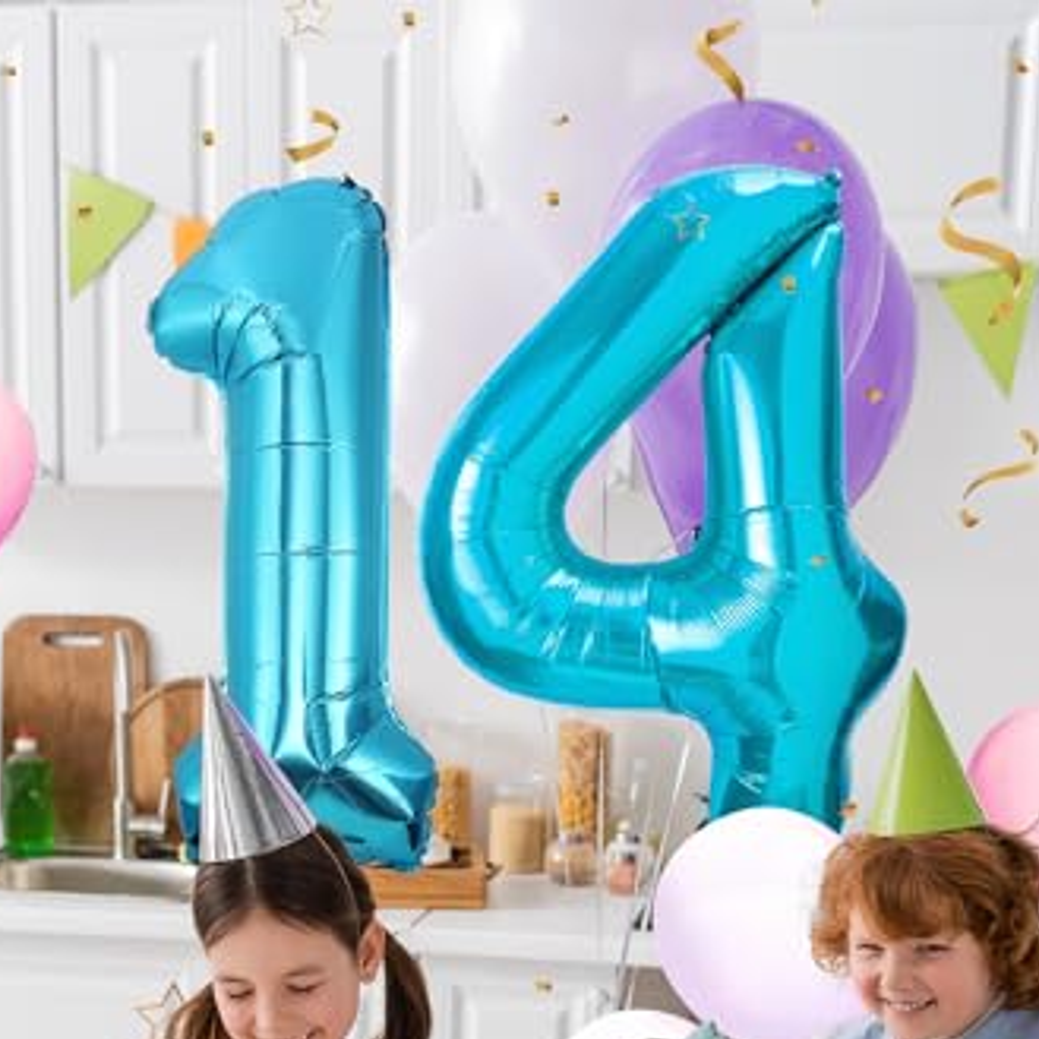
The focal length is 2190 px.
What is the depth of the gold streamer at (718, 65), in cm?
186.6
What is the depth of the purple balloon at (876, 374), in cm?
201.2
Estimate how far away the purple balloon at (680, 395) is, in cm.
183.5
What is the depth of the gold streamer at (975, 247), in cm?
305.1
